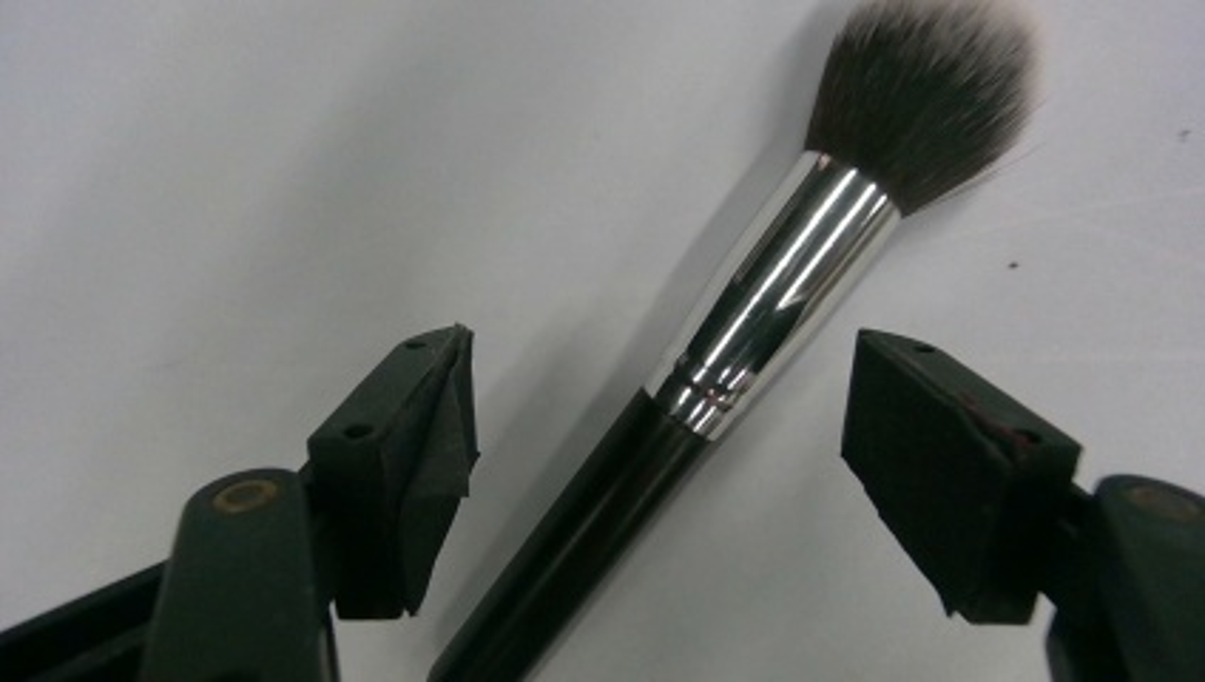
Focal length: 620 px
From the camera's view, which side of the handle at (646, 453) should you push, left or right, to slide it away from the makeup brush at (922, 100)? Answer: right
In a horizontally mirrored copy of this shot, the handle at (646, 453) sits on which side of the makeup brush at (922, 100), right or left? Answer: right
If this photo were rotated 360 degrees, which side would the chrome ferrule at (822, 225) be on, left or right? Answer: right
